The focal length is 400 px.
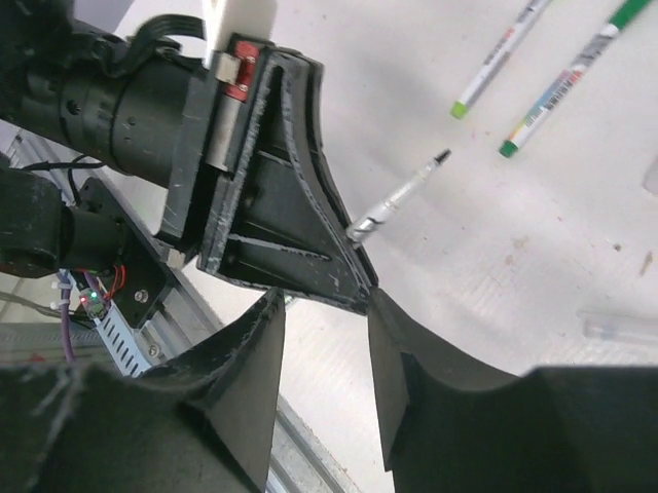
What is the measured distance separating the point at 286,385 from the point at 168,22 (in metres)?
0.257

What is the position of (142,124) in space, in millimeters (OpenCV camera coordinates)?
(-78, -52, 165)

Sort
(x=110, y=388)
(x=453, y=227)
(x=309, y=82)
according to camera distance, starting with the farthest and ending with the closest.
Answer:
1. (x=453, y=227)
2. (x=309, y=82)
3. (x=110, y=388)

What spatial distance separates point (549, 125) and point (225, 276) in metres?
0.230

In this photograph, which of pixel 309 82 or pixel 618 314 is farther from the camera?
pixel 618 314

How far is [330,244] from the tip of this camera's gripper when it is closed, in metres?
0.040

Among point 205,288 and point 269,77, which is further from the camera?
point 205,288

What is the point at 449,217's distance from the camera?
0.283 meters

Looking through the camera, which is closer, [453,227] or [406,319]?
[406,319]

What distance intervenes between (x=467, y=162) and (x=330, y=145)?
4.51 inches

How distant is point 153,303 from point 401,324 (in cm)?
34.5

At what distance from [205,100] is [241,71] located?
1.7 centimetres

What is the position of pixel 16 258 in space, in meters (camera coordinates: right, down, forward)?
(-0.256, 0.007, 0.323)

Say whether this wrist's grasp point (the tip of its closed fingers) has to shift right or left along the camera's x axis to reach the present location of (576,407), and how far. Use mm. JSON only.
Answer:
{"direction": "right", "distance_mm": 21}

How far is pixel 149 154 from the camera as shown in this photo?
169 mm

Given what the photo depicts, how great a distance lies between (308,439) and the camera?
303mm

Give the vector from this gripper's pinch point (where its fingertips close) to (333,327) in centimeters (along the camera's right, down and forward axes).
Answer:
(0.4, 4.2, 15.9)

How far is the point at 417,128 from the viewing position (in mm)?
306

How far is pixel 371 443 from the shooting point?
0.281 metres

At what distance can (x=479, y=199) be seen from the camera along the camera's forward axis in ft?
0.907

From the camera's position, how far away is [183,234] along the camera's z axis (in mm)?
169

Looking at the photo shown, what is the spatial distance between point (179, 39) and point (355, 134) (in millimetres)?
269

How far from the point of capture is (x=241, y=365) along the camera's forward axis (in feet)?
0.258

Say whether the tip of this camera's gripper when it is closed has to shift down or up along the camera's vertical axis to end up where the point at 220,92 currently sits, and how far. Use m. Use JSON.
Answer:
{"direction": "up", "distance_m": 0.077}

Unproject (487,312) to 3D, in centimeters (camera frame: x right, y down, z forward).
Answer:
(10.3, 4.2, 26.2)

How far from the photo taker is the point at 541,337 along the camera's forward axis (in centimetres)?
24.6

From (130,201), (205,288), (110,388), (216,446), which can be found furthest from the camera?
(130,201)
